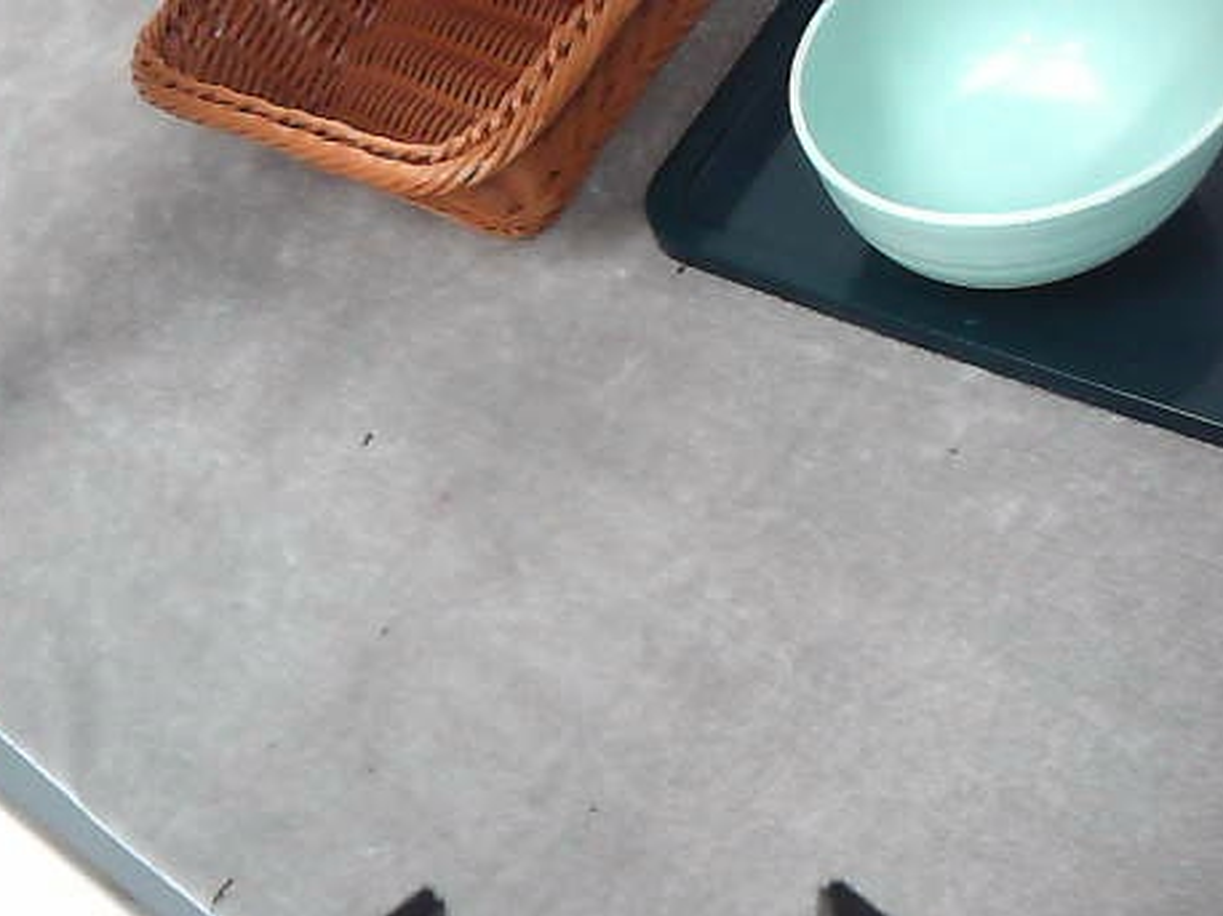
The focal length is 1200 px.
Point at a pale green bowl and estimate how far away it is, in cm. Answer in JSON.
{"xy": [1005, 145], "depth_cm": 37.1}
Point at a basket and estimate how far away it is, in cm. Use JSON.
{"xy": [506, 118], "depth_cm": 36.7}
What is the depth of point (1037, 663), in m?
0.31
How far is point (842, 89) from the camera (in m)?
0.35
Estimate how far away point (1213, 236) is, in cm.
34.3
